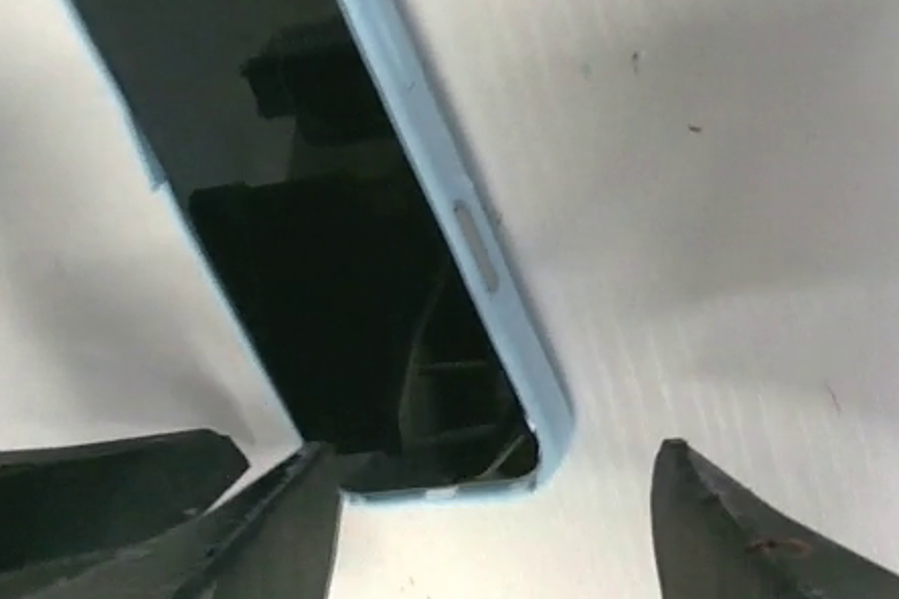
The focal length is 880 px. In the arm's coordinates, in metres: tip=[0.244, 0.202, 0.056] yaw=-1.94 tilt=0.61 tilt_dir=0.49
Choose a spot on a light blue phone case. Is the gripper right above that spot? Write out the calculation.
Light blue phone case: pixel (393, 43)
Spot straight below the gripper: (589, 360)
Offset right in the picture ≈ -0.039 m
Offset up in the picture ≈ 0.061 m
Picture right, in the arm's axes = (cos(yaw), sin(yaw)) = (cos(-1.94), sin(-1.94)) = (-0.361, -0.933)
Picture up, in the arm's axes = (-sin(yaw), cos(yaw)) = (0.933, -0.361)
Move = offset right × picture right + offset up × picture up = -0.039 × (-0.361, -0.933) + 0.061 × (0.933, -0.361) = (0.071, 0.014) m
Target = tip + move = (0.244, 0.202) + (0.071, 0.014) = (0.315, 0.216) m
Length of the move = √(0.071² + 0.014²) = 0.072 m
Lined up (within 0.02 m)? 0.072 ≥ 0.02, so no
